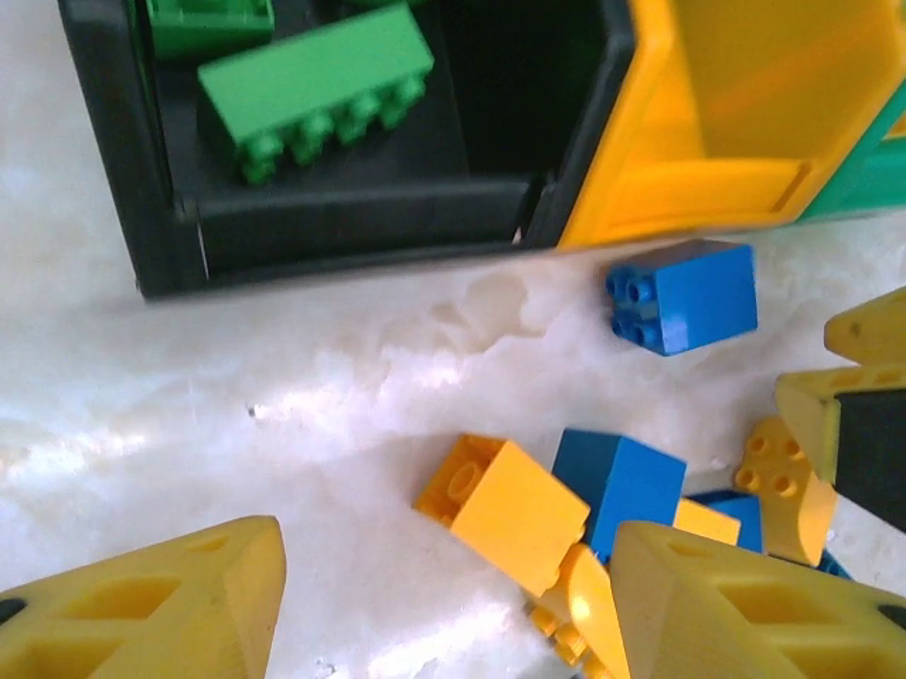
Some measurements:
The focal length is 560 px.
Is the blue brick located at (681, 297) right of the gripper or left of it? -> right
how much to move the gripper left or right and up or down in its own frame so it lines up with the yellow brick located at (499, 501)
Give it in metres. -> 0.015 metres right / 0.042 metres down
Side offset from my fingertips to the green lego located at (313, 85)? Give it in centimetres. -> 3.7 centimetres left
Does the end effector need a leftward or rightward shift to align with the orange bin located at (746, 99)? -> right
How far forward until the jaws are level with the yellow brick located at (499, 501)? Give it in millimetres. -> roughly 58 millimetres
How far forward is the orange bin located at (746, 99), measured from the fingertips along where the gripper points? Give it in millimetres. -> roughly 180 millimetres
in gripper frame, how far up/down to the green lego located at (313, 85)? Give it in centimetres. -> 6.9 centimetres up
